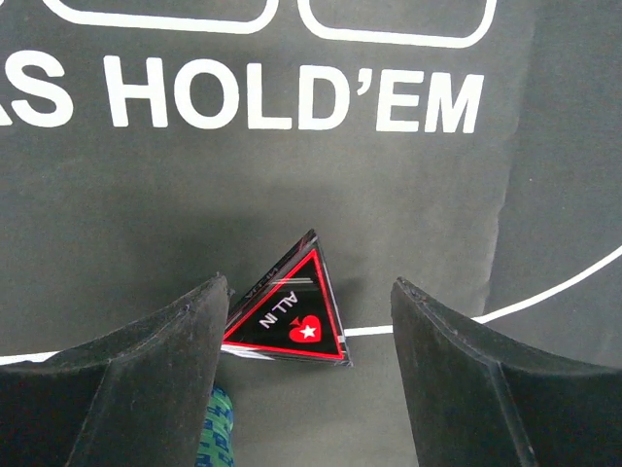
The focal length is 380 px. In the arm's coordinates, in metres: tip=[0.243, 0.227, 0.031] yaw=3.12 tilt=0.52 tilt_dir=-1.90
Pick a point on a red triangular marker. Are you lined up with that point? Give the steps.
Red triangular marker: at (288, 320)
Going straight down, the gripper lands at: (304, 278)
Error right in the picture ≈ -0.008 m
Error up in the picture ≈ -0.019 m
Picture right, in the arm's axes = (cos(yaw), sin(yaw)) = (cos(3.12), sin(3.12)) = (-1.000, 0.022)
Picture up, in the arm's axes = (-sin(yaw), cos(yaw)) = (-0.022, -1.000)
Move = error right × picture right + error up × picture up = -0.008 × (-1.000, 0.022) + (-0.019) × (-0.022, -1.000) = (0.008, 0.019) m
New position = tip + move = (0.243, 0.227) + (0.008, 0.019) = (0.251, 0.246) m
Distance to move = √(0.008² + 0.019²) = 0.021 m
Lined up (within 0.02 m)? 0.021 ≥ 0.02, so no
